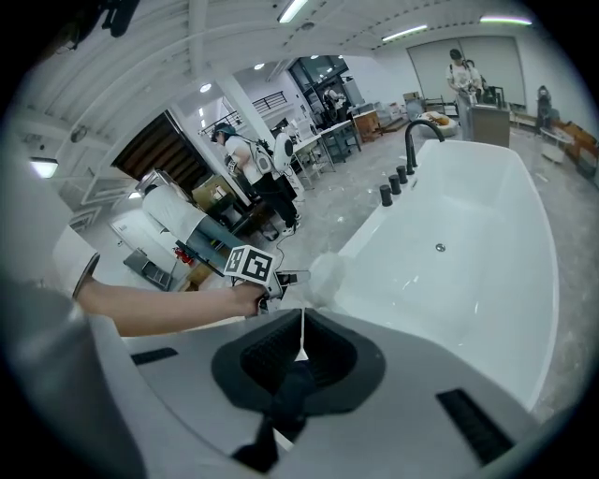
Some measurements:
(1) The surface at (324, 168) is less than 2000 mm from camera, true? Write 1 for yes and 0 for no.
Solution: 0
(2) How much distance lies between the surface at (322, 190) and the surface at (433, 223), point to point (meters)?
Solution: It's about 1.896 m.
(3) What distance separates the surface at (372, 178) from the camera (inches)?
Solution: Its depth is about 72.8 in.
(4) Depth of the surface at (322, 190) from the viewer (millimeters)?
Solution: Around 2348 mm.
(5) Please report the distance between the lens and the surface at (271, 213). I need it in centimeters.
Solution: Roughly 256.8 cm from the viewpoint.
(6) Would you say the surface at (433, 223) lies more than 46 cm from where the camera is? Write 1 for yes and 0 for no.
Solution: 1
